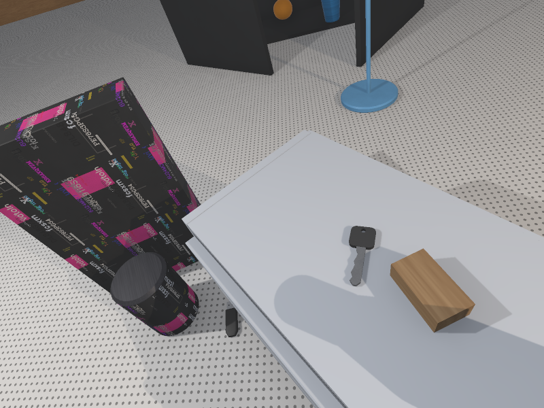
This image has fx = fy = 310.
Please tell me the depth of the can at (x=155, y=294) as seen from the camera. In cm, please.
around 37.0 cm
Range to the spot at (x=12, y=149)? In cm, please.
around 31.1 cm
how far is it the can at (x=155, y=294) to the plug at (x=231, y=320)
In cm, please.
around 11.4 cm
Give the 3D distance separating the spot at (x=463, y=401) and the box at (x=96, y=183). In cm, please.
around 38.9 cm
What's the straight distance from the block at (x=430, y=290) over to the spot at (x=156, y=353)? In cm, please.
around 38.3 cm
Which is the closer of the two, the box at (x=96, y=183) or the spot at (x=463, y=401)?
the spot at (x=463, y=401)
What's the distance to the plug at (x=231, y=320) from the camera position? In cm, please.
around 42.7 cm
